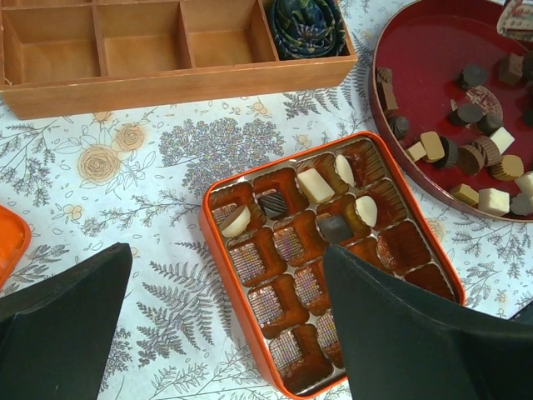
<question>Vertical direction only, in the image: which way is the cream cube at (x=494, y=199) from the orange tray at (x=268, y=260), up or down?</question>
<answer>up</answer>
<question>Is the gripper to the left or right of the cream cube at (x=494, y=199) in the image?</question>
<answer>left</answer>
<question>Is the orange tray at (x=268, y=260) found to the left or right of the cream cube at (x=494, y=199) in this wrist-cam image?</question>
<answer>left</answer>
